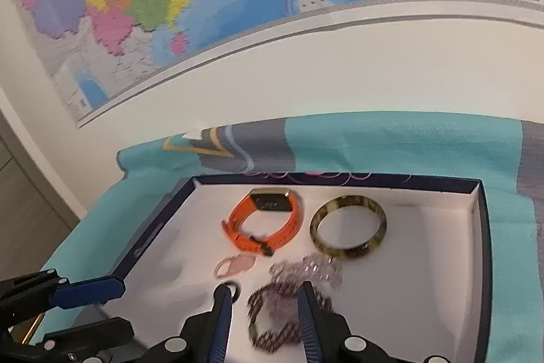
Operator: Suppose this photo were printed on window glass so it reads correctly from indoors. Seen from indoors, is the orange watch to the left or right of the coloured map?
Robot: right
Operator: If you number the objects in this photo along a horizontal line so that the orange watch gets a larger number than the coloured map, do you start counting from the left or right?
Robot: left
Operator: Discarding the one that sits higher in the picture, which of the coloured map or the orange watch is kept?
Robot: the orange watch
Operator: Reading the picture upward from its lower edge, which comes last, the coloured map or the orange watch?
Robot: the coloured map
